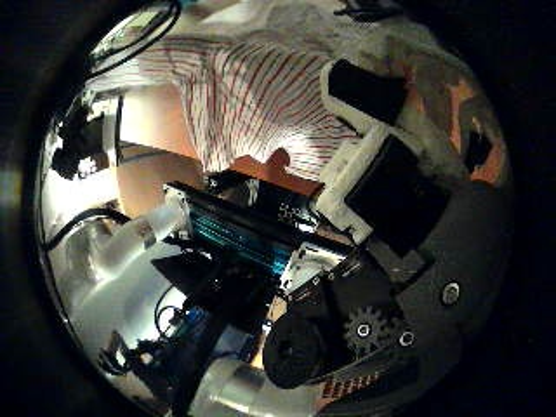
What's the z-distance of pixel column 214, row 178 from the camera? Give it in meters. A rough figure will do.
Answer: 0.35 m
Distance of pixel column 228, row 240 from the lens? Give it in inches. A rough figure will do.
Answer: 14 in
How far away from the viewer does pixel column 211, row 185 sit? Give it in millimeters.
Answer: 360 mm
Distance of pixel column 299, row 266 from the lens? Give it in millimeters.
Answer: 280 mm
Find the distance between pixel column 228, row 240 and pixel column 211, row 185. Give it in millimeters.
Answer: 169 mm
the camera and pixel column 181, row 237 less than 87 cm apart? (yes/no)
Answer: yes
